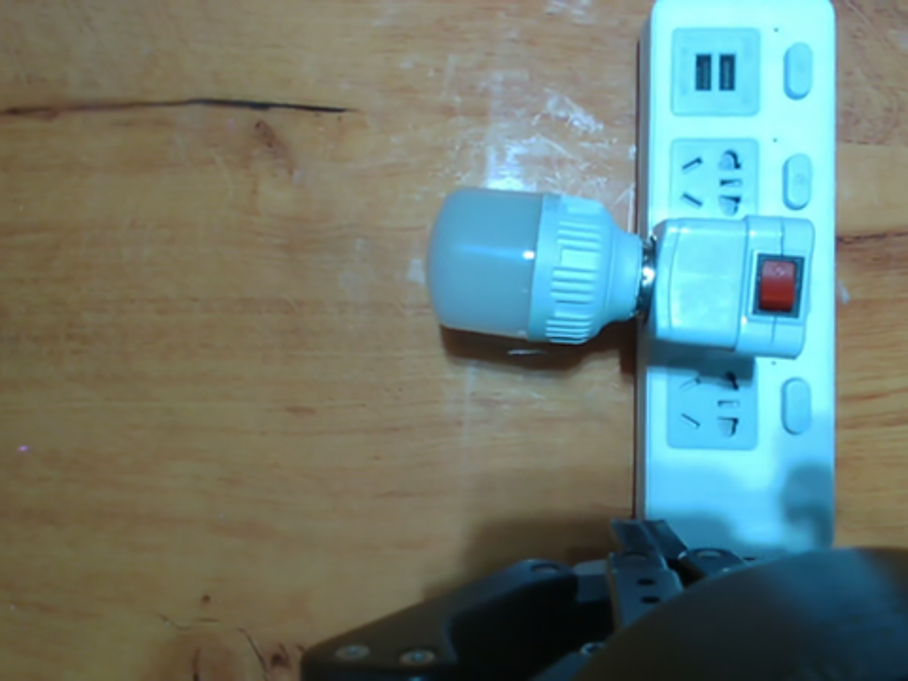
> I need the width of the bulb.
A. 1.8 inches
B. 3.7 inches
A. 1.8 inches
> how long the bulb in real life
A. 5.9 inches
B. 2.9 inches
B. 2.9 inches
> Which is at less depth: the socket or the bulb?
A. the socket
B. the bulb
B. the bulb
